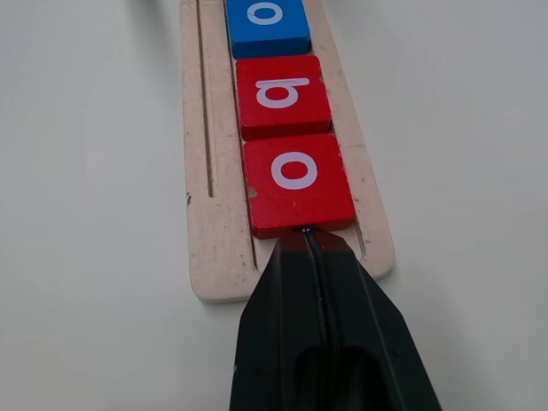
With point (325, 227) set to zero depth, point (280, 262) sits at -0.8 inches.
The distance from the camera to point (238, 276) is 3.7 inches.
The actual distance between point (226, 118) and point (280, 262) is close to 2.3 inches.
